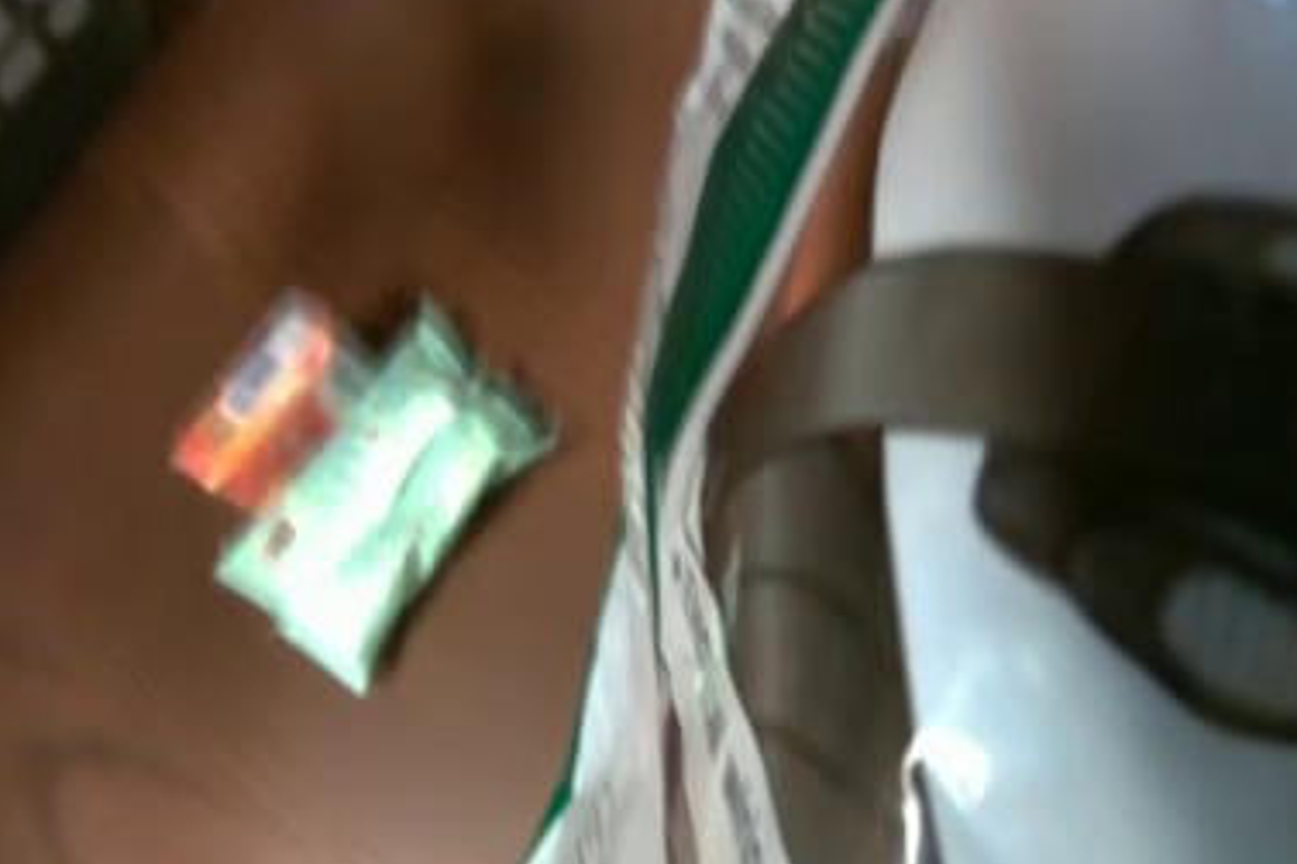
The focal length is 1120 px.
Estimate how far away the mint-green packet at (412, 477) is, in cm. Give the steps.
Physical size ≈ 13.3 cm
Endpoints: (282, 635), (497, 376)
Size in pixels = √((497 - 282)² + (635 - 376)²) = 337 px
Distance = focal length · physical size / size in pixels = 1120 · 13.3 / 337 = 44.2 cm
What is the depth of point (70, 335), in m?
0.50
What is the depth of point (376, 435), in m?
0.43
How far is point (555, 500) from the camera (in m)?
0.45
